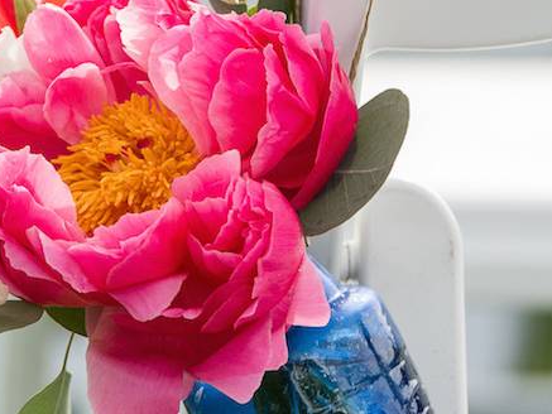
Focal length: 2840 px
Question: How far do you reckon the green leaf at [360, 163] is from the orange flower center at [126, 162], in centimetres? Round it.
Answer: 8

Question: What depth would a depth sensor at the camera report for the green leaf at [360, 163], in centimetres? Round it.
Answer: 97

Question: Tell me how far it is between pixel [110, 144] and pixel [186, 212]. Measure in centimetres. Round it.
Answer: 4

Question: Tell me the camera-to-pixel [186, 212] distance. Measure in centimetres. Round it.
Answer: 95

